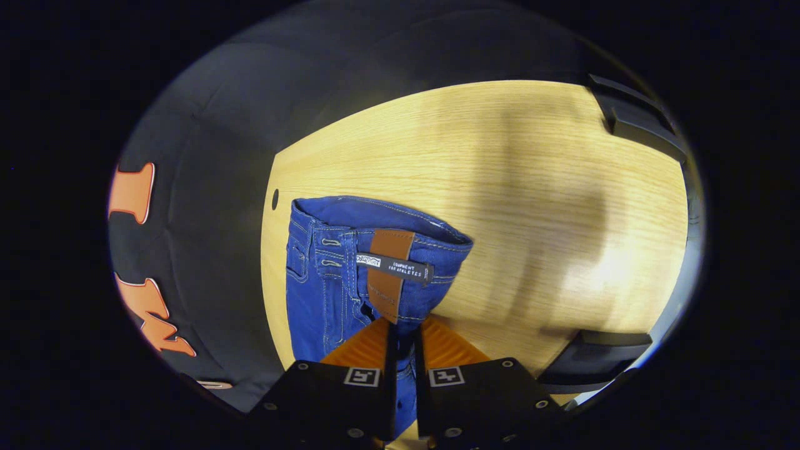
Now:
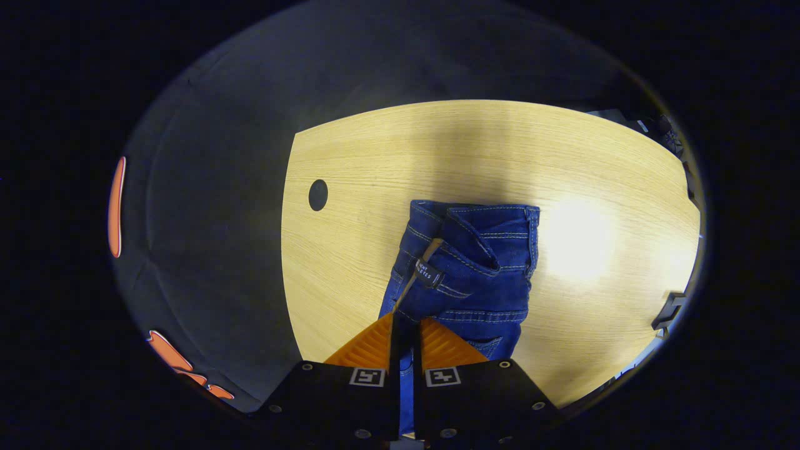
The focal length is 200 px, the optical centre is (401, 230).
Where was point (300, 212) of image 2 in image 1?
[270, 212]
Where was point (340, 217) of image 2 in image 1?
[281, 214]
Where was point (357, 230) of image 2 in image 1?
[285, 222]
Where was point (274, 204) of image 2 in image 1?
[258, 206]
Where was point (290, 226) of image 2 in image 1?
[266, 224]
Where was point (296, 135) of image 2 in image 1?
[276, 155]
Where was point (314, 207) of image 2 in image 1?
[274, 208]
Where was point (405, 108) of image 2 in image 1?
[314, 136]
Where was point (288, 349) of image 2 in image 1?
[258, 322]
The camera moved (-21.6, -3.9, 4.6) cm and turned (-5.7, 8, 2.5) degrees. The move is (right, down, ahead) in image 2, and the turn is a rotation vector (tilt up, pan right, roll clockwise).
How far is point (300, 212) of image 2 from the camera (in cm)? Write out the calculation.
Same point in image 1: (270, 212)
Lens distortion: too large to triangulate
Depth ≈ 33.4 cm
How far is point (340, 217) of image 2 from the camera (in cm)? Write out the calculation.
Same point in image 1: (281, 214)
Lens distortion: too large to triangulate
Depth ≈ 27.5 cm
